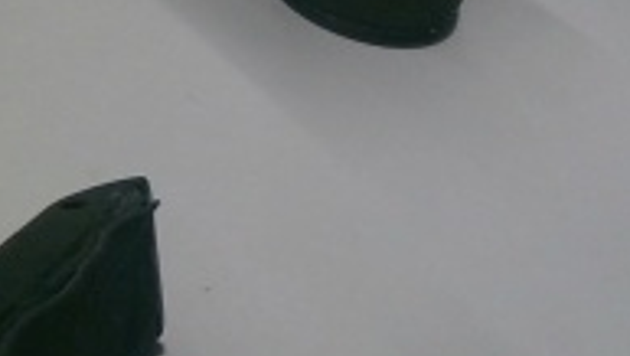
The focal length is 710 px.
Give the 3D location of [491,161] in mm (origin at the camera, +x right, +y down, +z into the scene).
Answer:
(60, -6, 237)

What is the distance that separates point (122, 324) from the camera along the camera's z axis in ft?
0.273

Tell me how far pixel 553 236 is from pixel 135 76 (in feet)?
0.455

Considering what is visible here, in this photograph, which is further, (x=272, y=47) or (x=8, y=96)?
(x=272, y=47)

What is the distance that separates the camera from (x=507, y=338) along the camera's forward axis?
0.183 metres

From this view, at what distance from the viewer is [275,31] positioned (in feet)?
0.867

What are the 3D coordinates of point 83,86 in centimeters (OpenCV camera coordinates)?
(-6.7, -2.7, 21.7)

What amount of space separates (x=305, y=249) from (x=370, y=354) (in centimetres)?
3.4

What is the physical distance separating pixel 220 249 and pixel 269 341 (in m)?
0.029

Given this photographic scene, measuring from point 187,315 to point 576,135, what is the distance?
166 mm

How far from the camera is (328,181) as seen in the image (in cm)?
21.1

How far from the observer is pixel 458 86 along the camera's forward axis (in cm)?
26.6

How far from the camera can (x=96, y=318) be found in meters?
0.077

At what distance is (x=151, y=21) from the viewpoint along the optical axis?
250 mm

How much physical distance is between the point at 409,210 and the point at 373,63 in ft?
0.247

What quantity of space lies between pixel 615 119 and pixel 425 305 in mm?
142

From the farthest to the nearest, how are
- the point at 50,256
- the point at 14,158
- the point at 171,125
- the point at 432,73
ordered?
1. the point at 432,73
2. the point at 171,125
3. the point at 14,158
4. the point at 50,256

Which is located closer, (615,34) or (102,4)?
(102,4)

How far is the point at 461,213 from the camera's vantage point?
0.702 feet

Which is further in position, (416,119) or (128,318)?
(416,119)

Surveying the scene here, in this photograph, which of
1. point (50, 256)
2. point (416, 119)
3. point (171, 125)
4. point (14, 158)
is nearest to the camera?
point (50, 256)

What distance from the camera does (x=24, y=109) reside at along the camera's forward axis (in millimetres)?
205

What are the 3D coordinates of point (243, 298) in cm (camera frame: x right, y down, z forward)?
(-1.7, 2.9, 17.5)
